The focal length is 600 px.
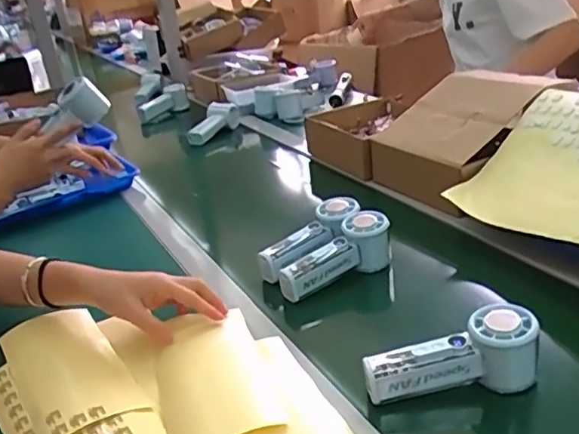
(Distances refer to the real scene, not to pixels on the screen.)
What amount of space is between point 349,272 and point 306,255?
0.056 metres

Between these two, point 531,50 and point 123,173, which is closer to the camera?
point 123,173

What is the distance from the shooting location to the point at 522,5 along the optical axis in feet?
4.403

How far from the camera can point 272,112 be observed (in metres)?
1.381

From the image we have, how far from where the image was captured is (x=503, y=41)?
1.420 metres

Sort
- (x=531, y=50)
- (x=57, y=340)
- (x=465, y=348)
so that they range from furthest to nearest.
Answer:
1. (x=531, y=50)
2. (x=57, y=340)
3. (x=465, y=348)

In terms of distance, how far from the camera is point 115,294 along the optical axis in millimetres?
632

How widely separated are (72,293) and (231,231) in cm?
99.6

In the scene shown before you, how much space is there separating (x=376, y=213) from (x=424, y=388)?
26.0 centimetres

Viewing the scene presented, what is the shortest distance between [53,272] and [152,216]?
0.459 m

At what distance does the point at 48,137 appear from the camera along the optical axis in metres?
0.886

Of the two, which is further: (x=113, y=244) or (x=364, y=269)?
(x=113, y=244)

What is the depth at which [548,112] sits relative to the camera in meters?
0.801

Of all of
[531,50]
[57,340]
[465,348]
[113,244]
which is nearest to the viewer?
[465,348]

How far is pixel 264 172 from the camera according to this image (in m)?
1.501

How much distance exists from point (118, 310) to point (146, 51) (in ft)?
6.159

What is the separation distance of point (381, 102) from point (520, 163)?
0.433 m

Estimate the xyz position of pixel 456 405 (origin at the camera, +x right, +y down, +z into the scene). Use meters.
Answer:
(0.151, 0.171, 0.543)

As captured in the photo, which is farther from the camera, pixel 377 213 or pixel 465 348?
pixel 377 213

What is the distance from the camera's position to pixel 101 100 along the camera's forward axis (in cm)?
88.6

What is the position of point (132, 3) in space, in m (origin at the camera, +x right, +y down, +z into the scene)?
(-0.639, -0.868, 2.436)

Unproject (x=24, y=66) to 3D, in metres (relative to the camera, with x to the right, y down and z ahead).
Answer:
(-0.708, -0.403, 1.596)

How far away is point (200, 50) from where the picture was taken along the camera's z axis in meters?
1.840
